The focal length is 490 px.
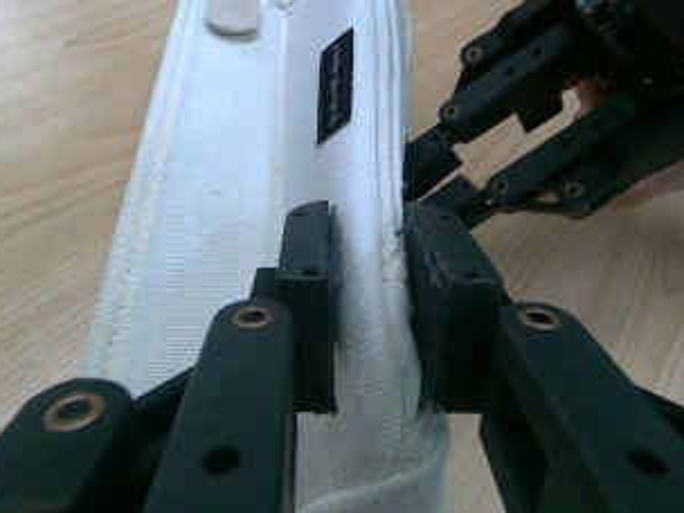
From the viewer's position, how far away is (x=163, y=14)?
252mm

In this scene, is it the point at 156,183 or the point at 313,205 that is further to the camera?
the point at 156,183

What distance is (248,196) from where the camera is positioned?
0.19 metres

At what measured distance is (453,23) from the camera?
1.034 ft

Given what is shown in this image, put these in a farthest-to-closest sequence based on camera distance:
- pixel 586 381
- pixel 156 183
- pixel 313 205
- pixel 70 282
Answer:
pixel 156 183
pixel 70 282
pixel 313 205
pixel 586 381

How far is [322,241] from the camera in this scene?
0.10m

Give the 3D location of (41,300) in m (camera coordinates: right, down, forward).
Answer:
(-0.102, 0.015, 0.164)

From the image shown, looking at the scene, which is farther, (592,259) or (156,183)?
(592,259)

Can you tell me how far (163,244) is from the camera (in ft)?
0.58

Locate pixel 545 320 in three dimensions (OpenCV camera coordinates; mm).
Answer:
(32, 10, 76)

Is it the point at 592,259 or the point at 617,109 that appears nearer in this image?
the point at 617,109

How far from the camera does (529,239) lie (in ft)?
0.77

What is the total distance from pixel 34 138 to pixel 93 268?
67 millimetres

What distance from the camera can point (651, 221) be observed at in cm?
26.2

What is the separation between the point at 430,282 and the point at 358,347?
21 mm

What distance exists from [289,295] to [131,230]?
0.391 feet

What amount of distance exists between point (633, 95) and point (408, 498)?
0.440 feet

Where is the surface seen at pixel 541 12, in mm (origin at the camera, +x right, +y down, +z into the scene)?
(69, -84, 168)

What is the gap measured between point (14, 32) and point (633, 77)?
25.5 cm

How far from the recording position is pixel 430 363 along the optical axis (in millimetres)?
89

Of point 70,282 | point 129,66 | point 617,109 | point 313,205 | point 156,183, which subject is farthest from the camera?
point 129,66

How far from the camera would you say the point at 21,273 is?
0.547 ft

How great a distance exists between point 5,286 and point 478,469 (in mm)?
174
